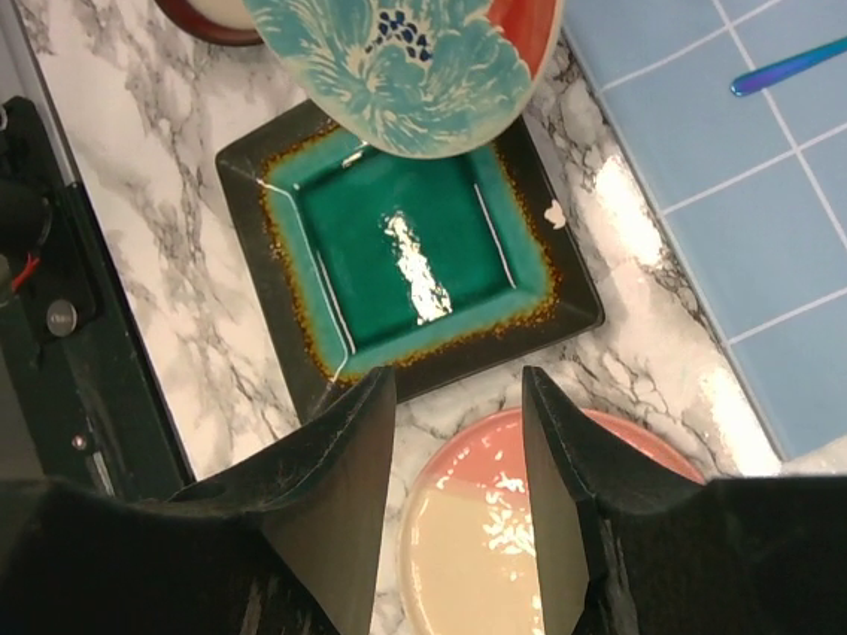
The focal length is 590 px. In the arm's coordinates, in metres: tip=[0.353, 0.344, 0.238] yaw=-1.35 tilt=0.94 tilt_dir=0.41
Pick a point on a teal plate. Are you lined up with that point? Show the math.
Teal plate: pixel (433, 270)
Where the gripper would land if lowered straight down: (563, 349)
Offset right in the picture ≈ -0.081 m
Offset up in the picture ≈ 0.051 m
Picture right, in the arm's axes = (cos(yaw), sin(yaw)) = (cos(-1.35), sin(-1.35)) = (0.219, -0.976)
Picture up, in the arm's axes = (-sin(yaw), cos(yaw)) = (0.976, 0.219)
Move = offset right × picture right + offset up × picture up = -0.081 × (0.219, -0.976) + 0.051 × (0.976, 0.219) = (0.032, 0.090) m
New position = tip + move = (0.353, 0.344) + (0.032, 0.090) = (0.385, 0.434) m
Length of the move = √(0.032² + 0.090²) = 0.096 m
Lined up (within 0.02 m)? 0.096 ≥ 0.02, so no
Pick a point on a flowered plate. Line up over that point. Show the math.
Flowered plate: pixel (419, 43)
Where the gripper would land if lowered straight down: (563, 349)
Offset right in the picture ≈ -0.055 m
Offset up in the picture ≈ 0.152 m
Picture right, in the arm's axes = (cos(yaw), sin(yaw)) = (cos(-1.35), sin(-1.35)) = (0.219, -0.976)
Picture up, in the arm's axes = (-sin(yaw), cos(yaw)) = (0.976, 0.219)
Move = offset right × picture right + offset up × picture up = -0.055 × (0.219, -0.976) + 0.152 × (0.976, 0.219) = (0.136, 0.087) m
New position = tip + move = (0.353, 0.344) + (0.136, 0.087) = (0.489, 0.431) m
Length of the move = √(0.136² + 0.087²) = 0.161 m
Lined up already (within 0.02 m)? 0.161 ≥ 0.02, so no
